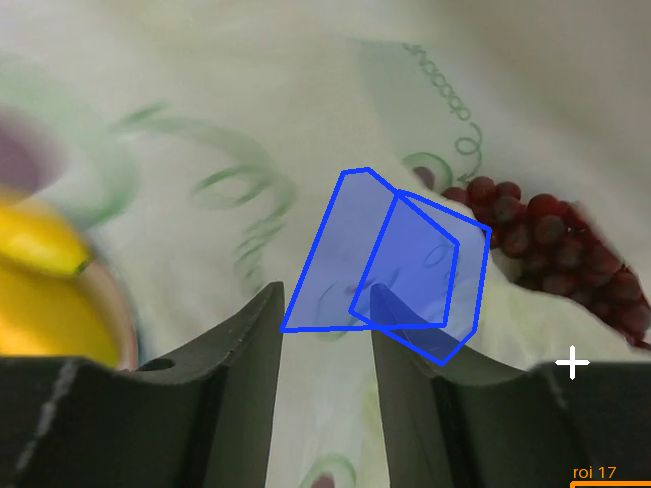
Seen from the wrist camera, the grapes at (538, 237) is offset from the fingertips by 0.16m right.
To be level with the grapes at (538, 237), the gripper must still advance 0.10m.
